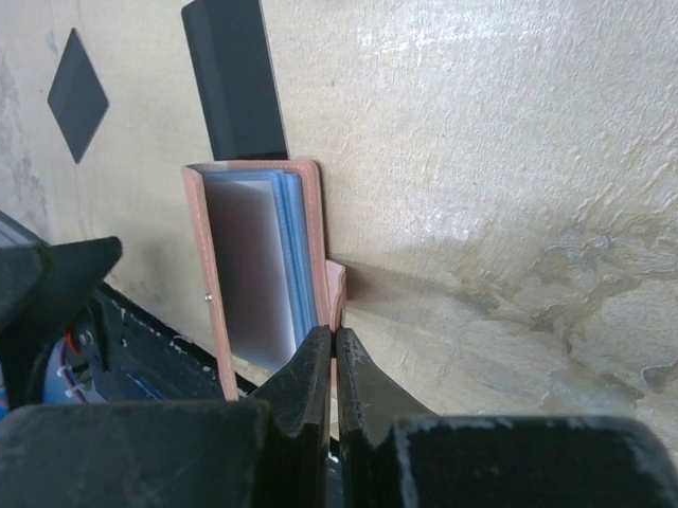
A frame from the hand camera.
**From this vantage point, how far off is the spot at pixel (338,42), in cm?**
Roughly 16.3 cm.

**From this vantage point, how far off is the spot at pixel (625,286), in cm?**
Roughly 12.5 cm.

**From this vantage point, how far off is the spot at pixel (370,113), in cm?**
Roughly 16.3 cm.

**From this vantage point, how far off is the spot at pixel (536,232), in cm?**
Roughly 13.7 cm.

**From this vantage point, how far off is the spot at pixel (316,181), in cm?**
Roughly 18.3 cm.

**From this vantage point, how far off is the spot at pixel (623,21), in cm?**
Roughly 10.9 cm.

